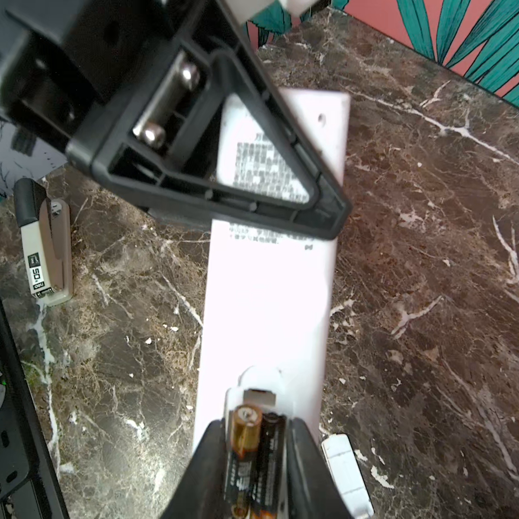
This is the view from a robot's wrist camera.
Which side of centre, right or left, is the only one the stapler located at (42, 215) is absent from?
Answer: Right.
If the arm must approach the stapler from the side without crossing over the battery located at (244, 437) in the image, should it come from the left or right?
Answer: Left.
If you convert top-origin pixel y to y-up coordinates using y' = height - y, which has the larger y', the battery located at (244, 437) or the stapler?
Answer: The stapler.
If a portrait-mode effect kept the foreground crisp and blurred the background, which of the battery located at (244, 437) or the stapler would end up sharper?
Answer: The battery.
